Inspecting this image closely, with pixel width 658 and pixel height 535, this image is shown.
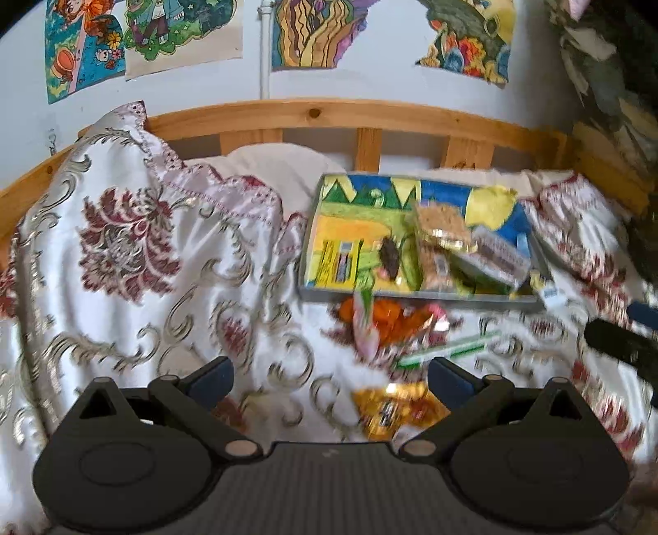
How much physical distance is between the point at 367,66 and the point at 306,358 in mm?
543

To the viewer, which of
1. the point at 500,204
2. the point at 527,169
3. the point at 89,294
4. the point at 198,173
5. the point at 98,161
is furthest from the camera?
the point at 527,169

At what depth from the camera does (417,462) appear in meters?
0.053

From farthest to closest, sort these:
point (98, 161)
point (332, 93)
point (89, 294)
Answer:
1. point (332, 93)
2. point (98, 161)
3. point (89, 294)

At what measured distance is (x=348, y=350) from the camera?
0.324m

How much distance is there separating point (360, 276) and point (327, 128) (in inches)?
11.93

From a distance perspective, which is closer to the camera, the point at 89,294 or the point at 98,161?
the point at 89,294

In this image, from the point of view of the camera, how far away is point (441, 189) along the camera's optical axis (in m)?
0.494

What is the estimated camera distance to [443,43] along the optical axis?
0.449 metres

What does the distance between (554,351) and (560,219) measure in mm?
295

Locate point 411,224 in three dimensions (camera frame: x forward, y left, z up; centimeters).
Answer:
(46.5, -12.6, 9.6)

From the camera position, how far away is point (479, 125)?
510mm

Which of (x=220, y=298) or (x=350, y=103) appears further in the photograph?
(x=350, y=103)

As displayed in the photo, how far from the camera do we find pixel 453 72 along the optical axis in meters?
0.493

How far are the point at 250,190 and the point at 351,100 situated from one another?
0.248 metres

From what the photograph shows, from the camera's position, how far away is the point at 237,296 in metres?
0.319

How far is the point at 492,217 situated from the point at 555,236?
4.94 inches

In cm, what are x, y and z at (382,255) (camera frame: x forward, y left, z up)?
(41.8, -7.0, 4.2)

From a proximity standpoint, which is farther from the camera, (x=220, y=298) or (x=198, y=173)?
(x=198, y=173)

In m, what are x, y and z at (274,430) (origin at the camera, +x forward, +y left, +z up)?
(0.241, 0.049, -0.125)

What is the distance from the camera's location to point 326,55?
0.462 metres

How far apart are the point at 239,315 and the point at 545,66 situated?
2.788 ft

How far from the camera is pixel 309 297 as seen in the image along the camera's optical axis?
1.213 ft
